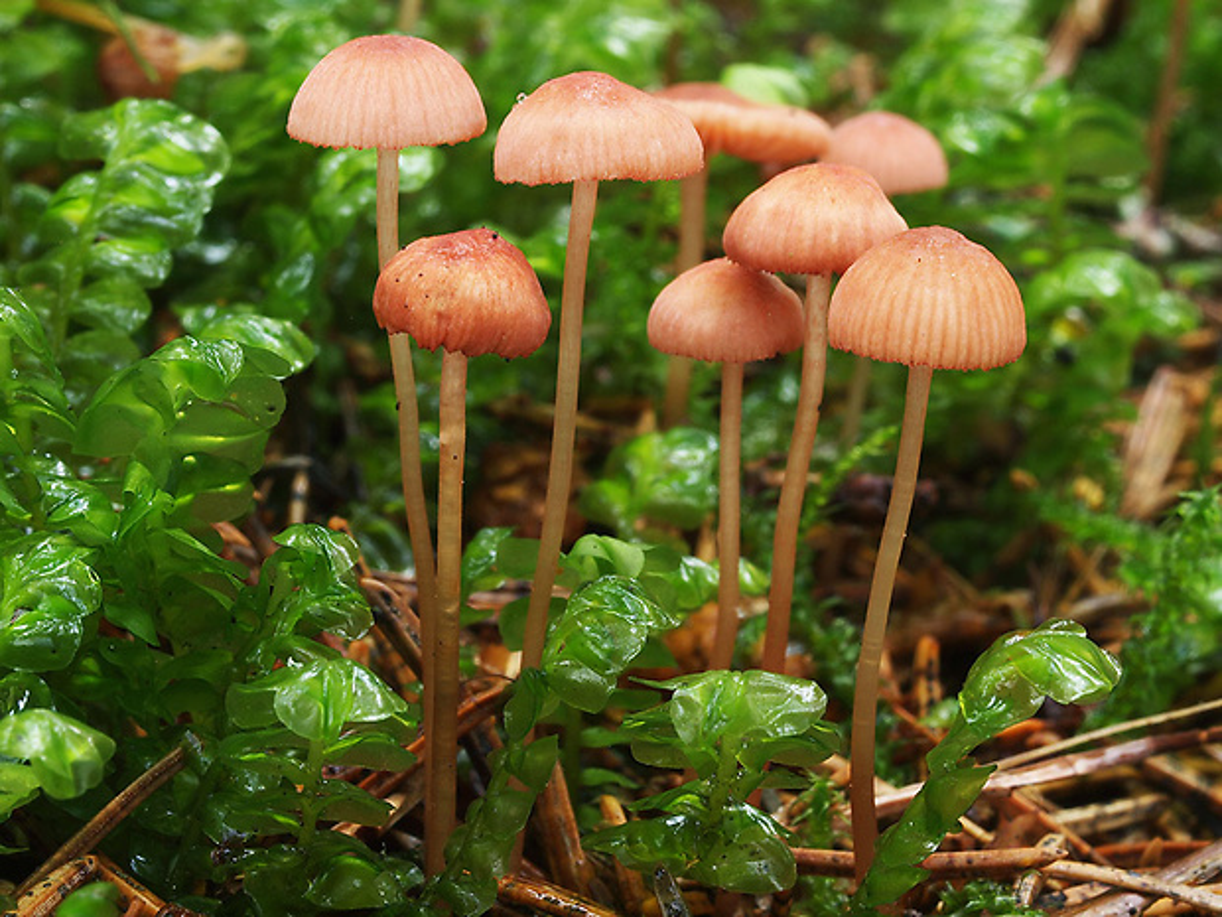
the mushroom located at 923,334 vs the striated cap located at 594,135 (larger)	mushroom
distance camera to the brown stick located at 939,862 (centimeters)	11.3
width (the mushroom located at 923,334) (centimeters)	1.0
